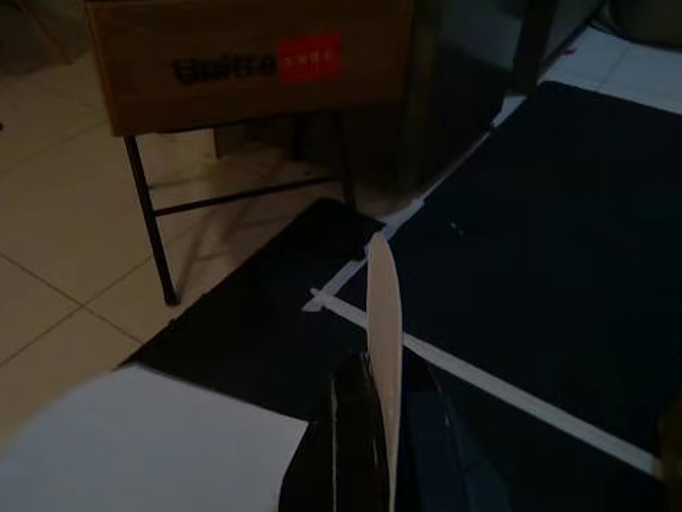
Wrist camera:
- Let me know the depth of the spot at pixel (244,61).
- ~78.7 centimetres.
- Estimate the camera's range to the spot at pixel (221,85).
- ~79.8 centimetres.
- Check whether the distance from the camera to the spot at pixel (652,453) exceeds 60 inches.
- No.
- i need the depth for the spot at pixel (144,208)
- ~102.2 centimetres.
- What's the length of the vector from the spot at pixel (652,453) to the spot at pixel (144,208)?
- ~89.3 centimetres.
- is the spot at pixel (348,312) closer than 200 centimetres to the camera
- Yes.
